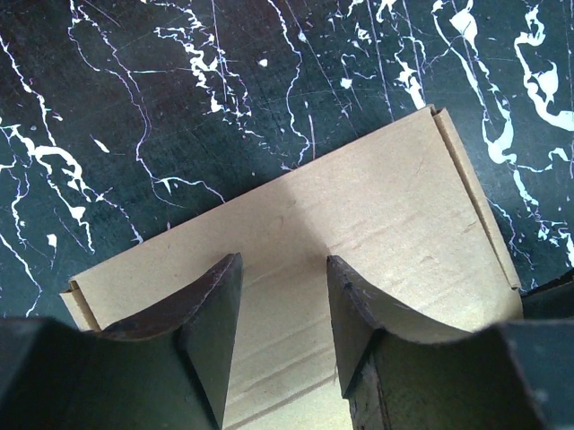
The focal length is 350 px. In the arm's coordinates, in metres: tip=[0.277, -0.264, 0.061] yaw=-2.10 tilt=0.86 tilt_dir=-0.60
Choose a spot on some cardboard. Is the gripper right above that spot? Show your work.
Cardboard: pixel (393, 202)
Where the gripper would land: (283, 262)
Offset right in the picture ≈ 0.048 m
Offset up in the picture ≈ 0.027 m
Picture right, in the arm's axes = (cos(yaw), sin(yaw)) = (cos(-2.10), sin(-2.10)) = (-0.505, -0.863)
Picture up, in the arm's axes = (-sin(yaw), cos(yaw)) = (0.863, -0.505)
Move = offset right × picture right + offset up × picture up = 0.048 × (-0.505, -0.863) + 0.027 × (0.863, -0.505) = (-0.001, -0.055) m
Goal = tip + move = (0.277, -0.264) + (-0.001, -0.055) = (0.276, -0.319) m
Distance to move = √((-0.001)² + (-0.055)²) = 0.055 m
Lined up (within 0.02 m)? 0.055 ≥ 0.02, so no
